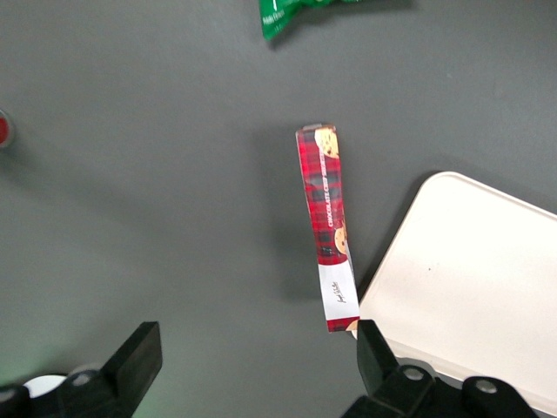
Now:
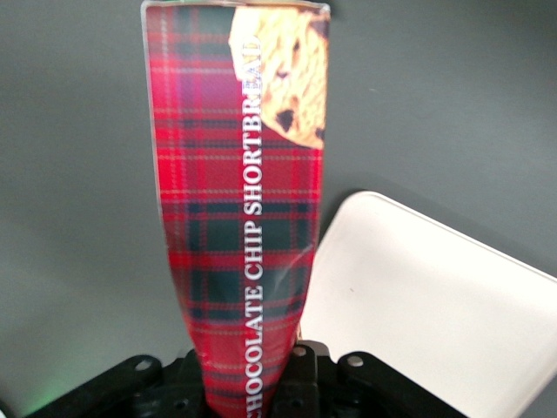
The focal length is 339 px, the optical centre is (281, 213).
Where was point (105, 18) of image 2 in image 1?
[206, 29]
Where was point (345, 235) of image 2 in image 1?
[423, 215]
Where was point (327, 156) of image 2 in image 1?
[406, 141]
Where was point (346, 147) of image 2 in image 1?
[424, 132]
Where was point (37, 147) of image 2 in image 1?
[142, 147]
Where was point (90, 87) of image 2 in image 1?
[190, 90]
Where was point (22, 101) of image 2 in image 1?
[131, 107]
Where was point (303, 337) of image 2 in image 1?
[382, 316]
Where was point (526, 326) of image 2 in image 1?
out of view
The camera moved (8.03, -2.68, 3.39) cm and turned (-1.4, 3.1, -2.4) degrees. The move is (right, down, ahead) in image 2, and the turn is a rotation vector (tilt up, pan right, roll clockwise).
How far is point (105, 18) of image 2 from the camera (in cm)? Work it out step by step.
Same point in image 1: (206, 29)
Lens distortion: small
Corrected for the turn = (206, 29) rotated by (1.4, -3.1, 2.4) degrees = (194, 12)
Parallax in x = 194 − 105 = 89 px
Pixels from centre = 194 − 281 = -87 px
Depth = (focal length × move right − pixels from centre × move ahead) / parallax = (339 × 8.03 − (-87) × 3.39) / 89 = (2722.17 − (-294.93)) / 89 = 3017.1 / 89 = 33.9 cm
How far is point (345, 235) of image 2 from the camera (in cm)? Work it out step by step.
Same point in image 1: (423, 215)
Lens distortion: small
Corrected for the turn = (423, 215) rotated by (1.4, -3.1, 2.4) degrees = (402, 212)
Parallax in x = 402 − 345 = 57 px
Pixels from centre = 402 − 281 = 121 px
Depth = (focal length × move right − pixels from centre × move ahead) / parallax = (339 × 8.03 − 121 × 3.39) / 57 = (2722.17 − 410.19) / 57 = 2311.98 / 57 = 40.6 cm
